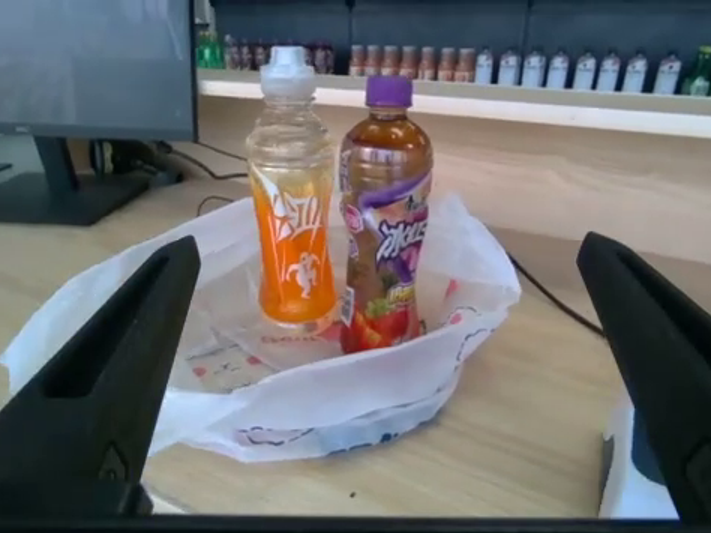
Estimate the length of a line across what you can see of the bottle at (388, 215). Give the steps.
Actual size ≈ 5.7 cm
Edges: (344, 215), (426, 215)
Apparent size = 426 - 344 = 82 px
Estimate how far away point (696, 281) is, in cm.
53.4
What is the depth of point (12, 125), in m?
0.681
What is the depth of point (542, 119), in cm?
48.0
